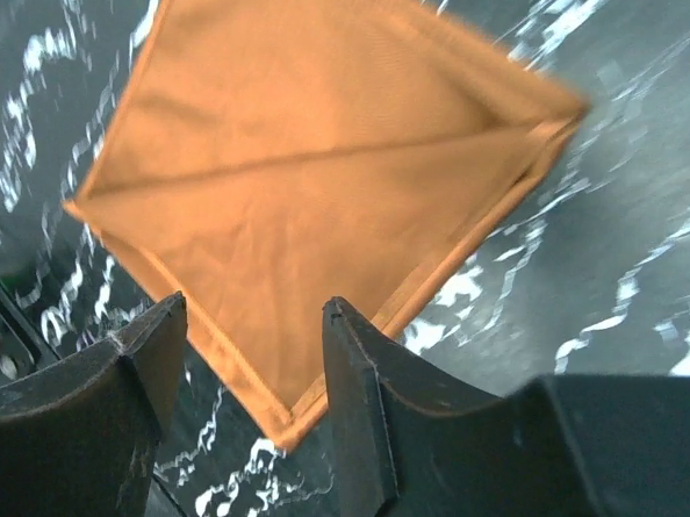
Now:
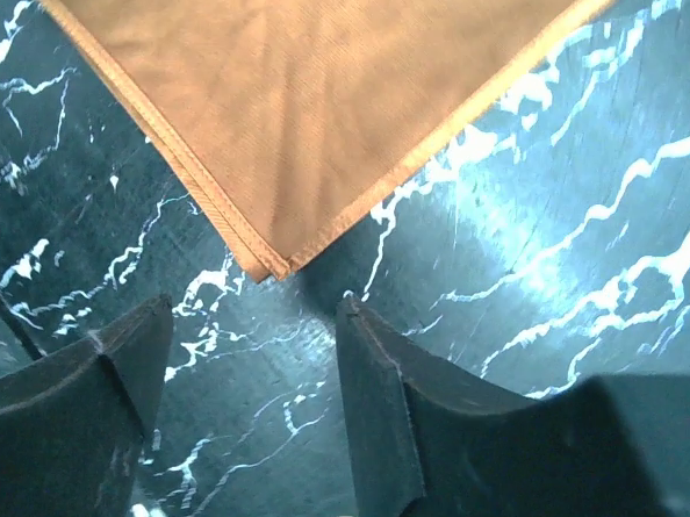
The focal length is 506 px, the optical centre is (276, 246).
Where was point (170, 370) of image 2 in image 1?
[252, 511]
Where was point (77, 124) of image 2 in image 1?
hidden
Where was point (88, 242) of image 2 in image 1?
[182, 420]
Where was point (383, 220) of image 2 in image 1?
hidden
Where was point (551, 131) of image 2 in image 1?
[485, 319]
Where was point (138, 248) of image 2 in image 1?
[213, 423]
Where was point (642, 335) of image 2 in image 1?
hidden
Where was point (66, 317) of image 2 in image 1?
[182, 473]
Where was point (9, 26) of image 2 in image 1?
[106, 276]
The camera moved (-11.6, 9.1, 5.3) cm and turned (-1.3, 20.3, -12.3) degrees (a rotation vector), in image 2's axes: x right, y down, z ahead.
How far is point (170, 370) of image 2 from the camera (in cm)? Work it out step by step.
Match in image 1: (252, 511)
Lens distortion: small
Without the rotation = (252, 511) rotated by (1.3, -20.3, 12.3) degrees = (1, 491)
Parallax in x = 1 - 170 = -169 px
Pixels from centre = 1 - 276 = -275 px
Depth = (focal length * move right - pixels from centre * move ahead) / parallax = (506 * (-11.6) - (-275) * 5.3) / (-169) = (-5869.6 - (-1457.5)) / (-169) = -4412.1 / (-169) = 26.1 cm
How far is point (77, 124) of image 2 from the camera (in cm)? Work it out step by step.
Match in image 1: hidden, so can't triangulate
Depth: about 26.4 cm
